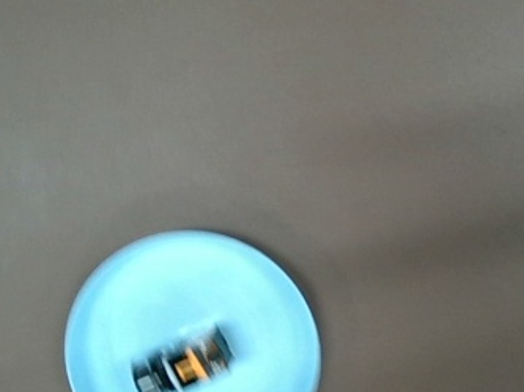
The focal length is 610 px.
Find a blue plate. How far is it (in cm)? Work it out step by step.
Pixel: (175, 284)
Edge pixels: (65, 354), (318, 354)
Size in the image = 318 - 65 = 253 px
True size ≈ 18.8 cm
Depth = focal length × true size / size in the image = 610 × 18.8 / 253 = 45.3 cm
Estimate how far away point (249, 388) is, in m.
0.471
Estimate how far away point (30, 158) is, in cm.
43.6
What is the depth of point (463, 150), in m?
0.458
